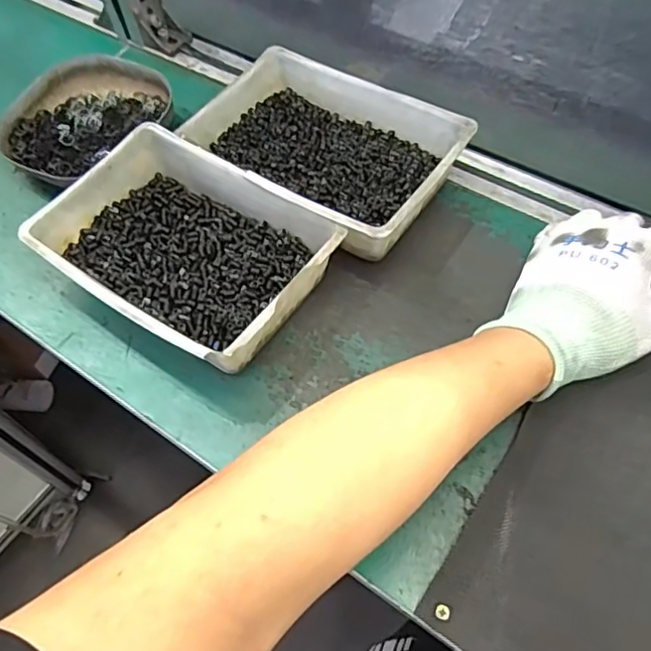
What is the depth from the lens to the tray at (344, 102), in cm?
48.4
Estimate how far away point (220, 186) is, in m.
0.414
